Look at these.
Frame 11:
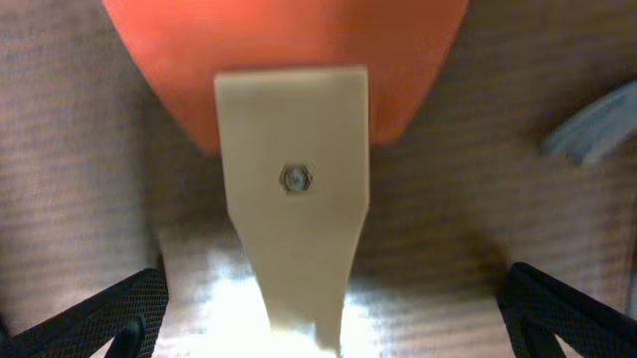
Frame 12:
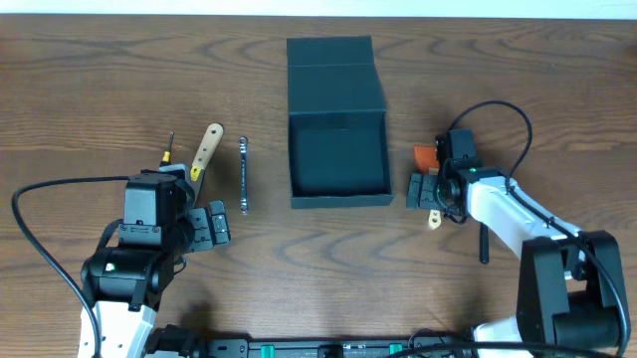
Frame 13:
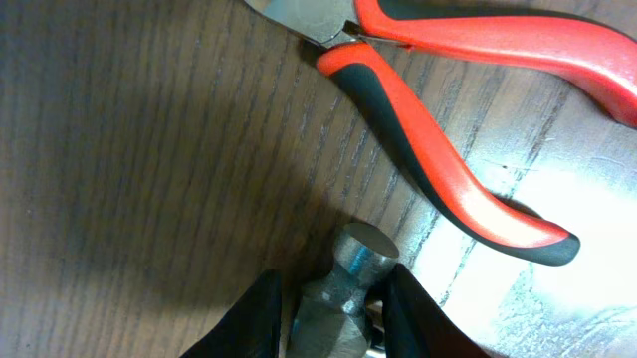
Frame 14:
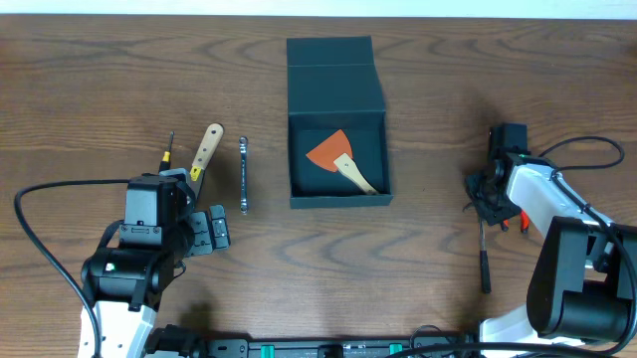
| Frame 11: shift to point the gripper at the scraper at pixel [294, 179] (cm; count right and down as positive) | [0, -4] |
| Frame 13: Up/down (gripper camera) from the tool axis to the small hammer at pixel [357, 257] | up |
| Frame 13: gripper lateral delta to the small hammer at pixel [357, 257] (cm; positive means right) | 1 |
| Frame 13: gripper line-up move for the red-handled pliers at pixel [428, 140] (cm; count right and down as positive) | [3, -5] |
